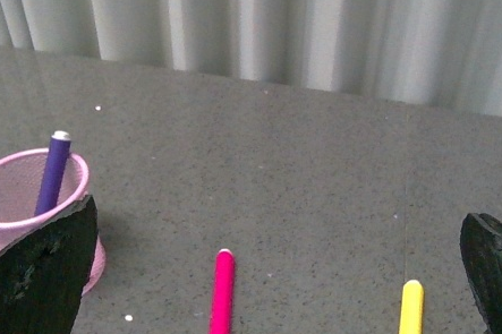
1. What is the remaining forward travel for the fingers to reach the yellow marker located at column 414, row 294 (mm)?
161
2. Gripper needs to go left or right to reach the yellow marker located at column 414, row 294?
right
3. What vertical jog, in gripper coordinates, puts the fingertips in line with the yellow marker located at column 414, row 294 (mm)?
down by 227
